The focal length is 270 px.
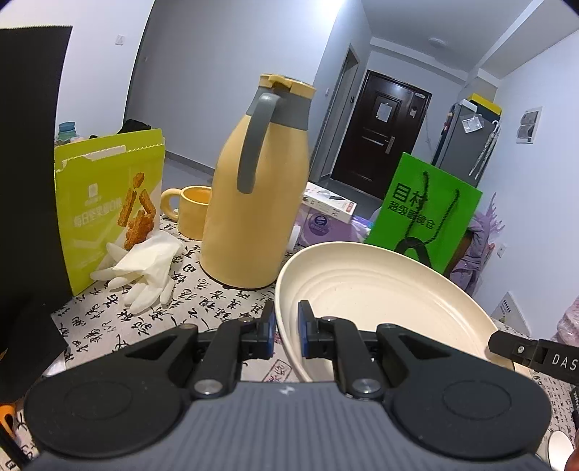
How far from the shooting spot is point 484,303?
1.503 m

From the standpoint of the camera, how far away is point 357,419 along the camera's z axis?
4.8cm

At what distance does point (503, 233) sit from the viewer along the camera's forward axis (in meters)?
1.592

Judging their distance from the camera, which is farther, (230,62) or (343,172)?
(343,172)

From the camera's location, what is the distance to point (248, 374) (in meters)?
0.293

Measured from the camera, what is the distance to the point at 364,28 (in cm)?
294.5

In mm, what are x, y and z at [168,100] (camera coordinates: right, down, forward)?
(-1623, -1901, 3055)

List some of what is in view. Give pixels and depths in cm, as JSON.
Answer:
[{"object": "thermos", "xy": [257, 188], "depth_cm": 34.8}]

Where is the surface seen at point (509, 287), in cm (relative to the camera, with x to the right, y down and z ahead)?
(140.3, 29.5, 127.2)

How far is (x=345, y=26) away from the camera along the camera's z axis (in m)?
2.372

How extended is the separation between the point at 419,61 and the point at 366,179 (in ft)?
8.072

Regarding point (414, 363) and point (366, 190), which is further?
point (366, 190)

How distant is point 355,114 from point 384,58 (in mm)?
1251

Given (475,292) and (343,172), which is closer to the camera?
(475,292)

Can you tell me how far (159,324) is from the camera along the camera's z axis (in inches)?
12.23

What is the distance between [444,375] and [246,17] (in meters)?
3.513

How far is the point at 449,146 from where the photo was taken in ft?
8.193

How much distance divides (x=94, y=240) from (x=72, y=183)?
0.313 feet
